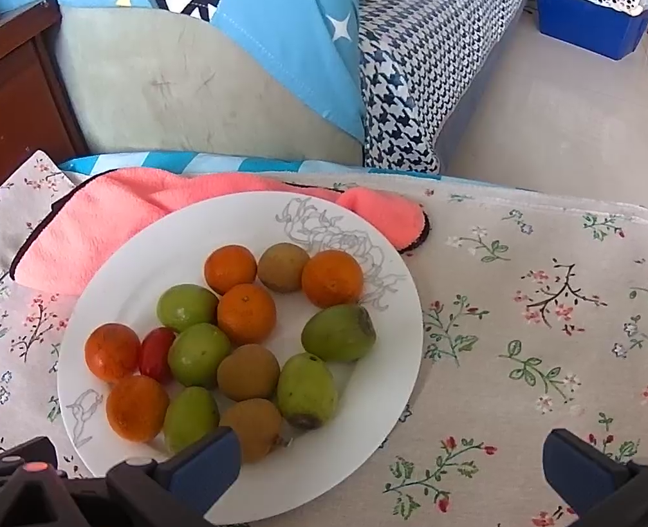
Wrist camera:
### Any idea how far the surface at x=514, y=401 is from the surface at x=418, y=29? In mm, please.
472 millimeters

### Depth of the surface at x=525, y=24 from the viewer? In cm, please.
148.9 centimeters

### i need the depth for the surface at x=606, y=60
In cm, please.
128.6 centimeters

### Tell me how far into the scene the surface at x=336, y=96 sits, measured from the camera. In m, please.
0.352 meters

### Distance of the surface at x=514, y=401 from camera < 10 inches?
yep

